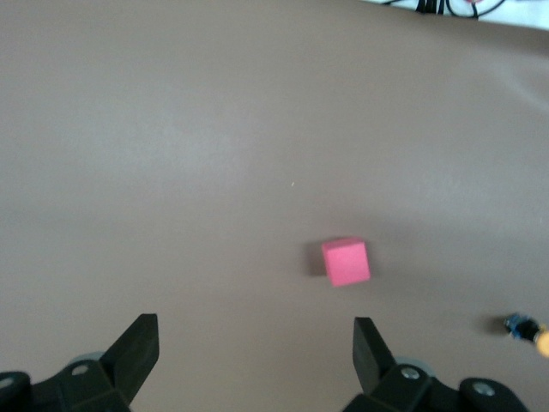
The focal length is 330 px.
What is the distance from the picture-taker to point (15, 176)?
0.571 metres

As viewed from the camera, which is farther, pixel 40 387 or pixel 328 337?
pixel 328 337

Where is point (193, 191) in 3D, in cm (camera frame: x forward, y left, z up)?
(57.1, 14.4, 3.1)

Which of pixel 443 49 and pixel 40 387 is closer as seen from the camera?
pixel 40 387

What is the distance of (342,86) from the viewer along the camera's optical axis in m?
0.556

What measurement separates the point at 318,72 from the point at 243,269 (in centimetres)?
35.9

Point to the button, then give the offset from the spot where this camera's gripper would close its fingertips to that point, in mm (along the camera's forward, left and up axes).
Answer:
(527,330), offset (383, -427, -139)

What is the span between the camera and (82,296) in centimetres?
58.8

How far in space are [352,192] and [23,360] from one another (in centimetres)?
66.3

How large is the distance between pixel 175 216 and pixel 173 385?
0.309m

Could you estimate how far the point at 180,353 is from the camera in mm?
595

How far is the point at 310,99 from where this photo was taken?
21.96 inches

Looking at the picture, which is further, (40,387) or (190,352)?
(190,352)

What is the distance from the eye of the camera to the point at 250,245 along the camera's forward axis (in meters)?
0.578

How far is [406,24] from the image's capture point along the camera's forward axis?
54.6 cm

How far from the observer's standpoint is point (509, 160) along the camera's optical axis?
563mm

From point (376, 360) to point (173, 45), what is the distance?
1.914 ft

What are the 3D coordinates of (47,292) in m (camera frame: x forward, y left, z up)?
(0.588, 0.410, -0.147)
